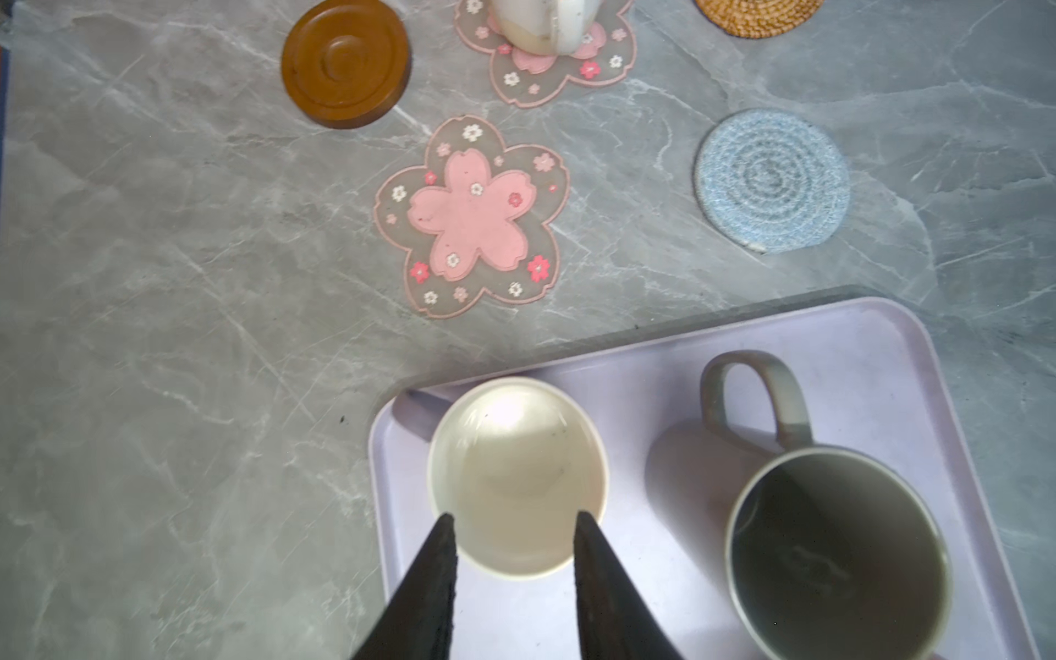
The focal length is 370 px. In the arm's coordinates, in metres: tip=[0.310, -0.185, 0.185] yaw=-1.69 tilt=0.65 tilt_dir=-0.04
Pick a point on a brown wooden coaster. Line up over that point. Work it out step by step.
Brown wooden coaster: pixel (346, 51)
Going straight down, the gripper lands at: (524, 448)
Gap right in the image ≈ -0.147 m
Gap up in the image ≈ 0.302 m
Image right, in the arm's axes = (cos(yaw), sin(yaw)) = (cos(-1.69), sin(-1.69)) = (-0.119, -0.993)
Image up, in the arm's axes = (-sin(yaw), cos(yaw)) = (0.993, -0.119)
Move = gap right * image right + gap up * image up = -0.147 * (-0.119, -0.993) + 0.302 * (0.993, -0.119) = (0.317, 0.110) m
New position = tip + move = (0.310, -0.185) + (0.317, 0.110) = (0.627, -0.075) m
Distance to move = sqrt(0.317^2 + 0.110^2) = 0.336 m
Lined up already (within 0.02 m)? 0.336 >= 0.02, so no
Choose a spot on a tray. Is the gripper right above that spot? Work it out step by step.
Tray: pixel (856, 349)
Going straight down, the gripper lands at: (524, 448)
Gap right in the image ≈ 0.229 m
Gap up in the image ≈ 0.064 m
Image right, in the arm's axes = (cos(yaw), sin(yaw)) = (cos(-1.69), sin(-1.69)) = (-0.119, -0.993)
Image up, in the arm's axes = (-sin(yaw), cos(yaw)) = (0.993, -0.119)
Move = gap right * image right + gap up * image up = 0.229 * (-0.119, -0.993) + 0.064 * (0.993, -0.119) = (0.036, -0.235) m
New position = tip + move = (0.310, -0.185) + (0.036, -0.235) = (0.346, -0.420) m
Distance to move = sqrt(0.036^2 + (-0.235)^2) = 0.238 m
Lined up (within 0.02 m)? 0.238 >= 0.02, so no
